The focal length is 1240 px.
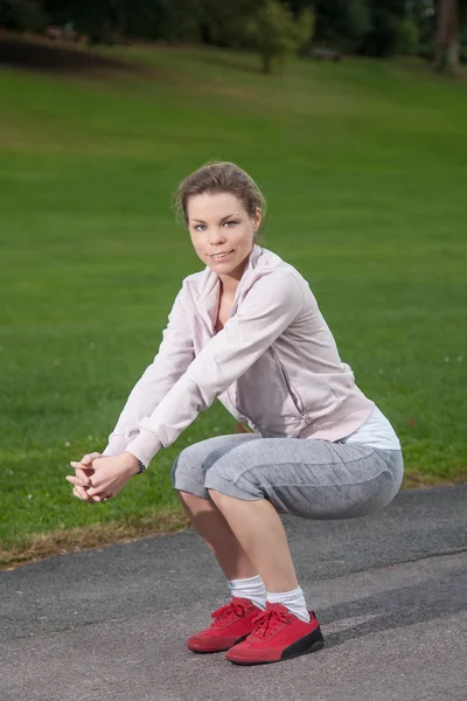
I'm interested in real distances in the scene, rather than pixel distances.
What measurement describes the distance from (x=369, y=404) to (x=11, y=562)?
192 centimetres

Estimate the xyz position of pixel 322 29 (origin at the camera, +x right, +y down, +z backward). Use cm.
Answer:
(489, -1756, -6788)

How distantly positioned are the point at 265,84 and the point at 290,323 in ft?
160

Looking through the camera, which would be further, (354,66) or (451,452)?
(354,66)

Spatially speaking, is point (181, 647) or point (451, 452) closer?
point (181, 647)

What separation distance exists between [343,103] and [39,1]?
12.8 m

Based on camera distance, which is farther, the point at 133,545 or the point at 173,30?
the point at 173,30

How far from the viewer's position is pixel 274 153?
117ft

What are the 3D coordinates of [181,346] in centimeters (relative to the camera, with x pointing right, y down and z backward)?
(-18, -1, -430)

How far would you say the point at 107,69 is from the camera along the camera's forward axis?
51.9 metres

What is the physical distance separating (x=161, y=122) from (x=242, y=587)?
3782 cm

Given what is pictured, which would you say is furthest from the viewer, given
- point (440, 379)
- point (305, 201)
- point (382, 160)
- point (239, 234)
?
point (382, 160)

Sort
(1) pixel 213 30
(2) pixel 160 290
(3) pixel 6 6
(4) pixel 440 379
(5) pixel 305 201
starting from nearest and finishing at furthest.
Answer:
(4) pixel 440 379 < (2) pixel 160 290 < (5) pixel 305 201 < (3) pixel 6 6 < (1) pixel 213 30

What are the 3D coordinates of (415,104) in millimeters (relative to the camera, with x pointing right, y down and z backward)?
(7520, -10180, -51312)

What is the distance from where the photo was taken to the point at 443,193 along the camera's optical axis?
28.4m

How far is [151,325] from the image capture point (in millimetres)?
12594

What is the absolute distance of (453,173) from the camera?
32.5 m

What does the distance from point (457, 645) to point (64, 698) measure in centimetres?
129

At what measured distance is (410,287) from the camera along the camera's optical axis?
589 inches

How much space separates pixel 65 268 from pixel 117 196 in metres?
10.00

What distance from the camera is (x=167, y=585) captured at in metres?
4.93

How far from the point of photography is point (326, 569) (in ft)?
16.7

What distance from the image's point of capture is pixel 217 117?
1692 inches
